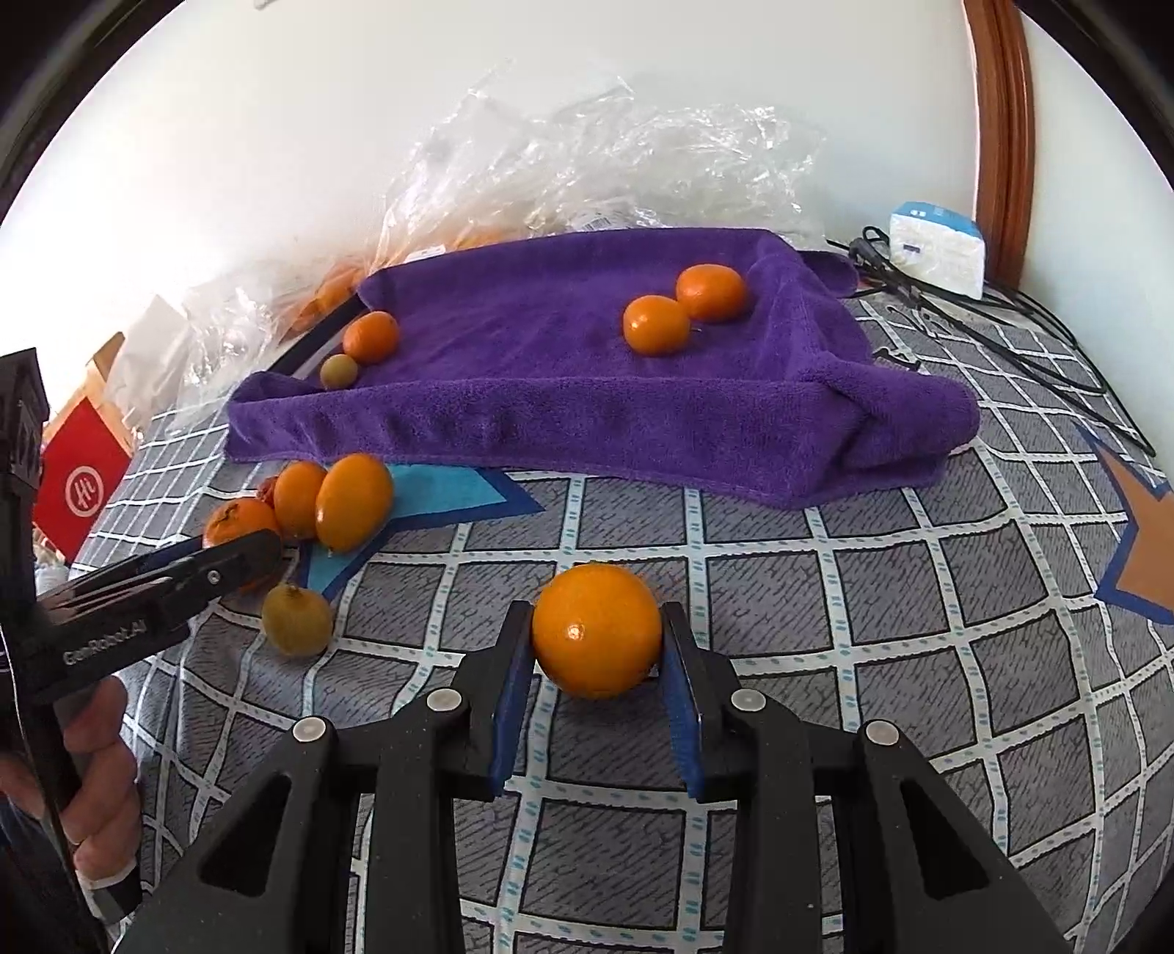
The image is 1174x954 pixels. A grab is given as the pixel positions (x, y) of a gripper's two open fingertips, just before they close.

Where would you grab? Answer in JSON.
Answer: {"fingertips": [[273, 681], [343, 578]]}

